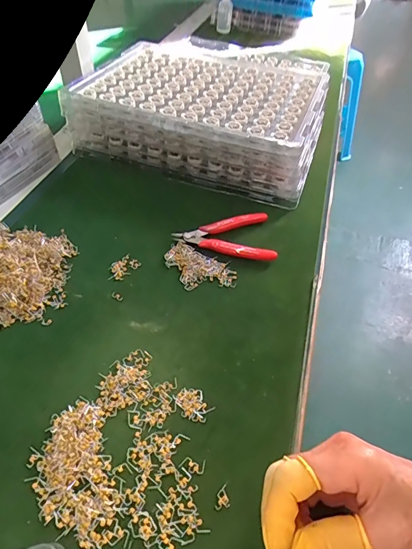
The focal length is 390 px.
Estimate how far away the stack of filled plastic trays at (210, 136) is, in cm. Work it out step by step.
Edges: (60, 91), (315, 147)
Physical span across the line of sight ≈ 41.5 cm
Span in pixels = √((315 − 60)² + (147 − 91)²) = 261 px
Distance from the camera = focal length × physical span ÷ span in pixels = 390 × 41.5 ÷ 261 = 62.0 cm
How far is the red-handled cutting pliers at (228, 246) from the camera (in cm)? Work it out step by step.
Edges: (171, 234), (267, 218)
Physical span across the line of sight ≈ 12.3 cm
Span in pixels = √((267 − 171)² + (234 − 218)²) = 97 px
Distance from the camera = focal length × physical span ÷ span in pixels = 390 × 12.3 ÷ 97 = 49.5 cm
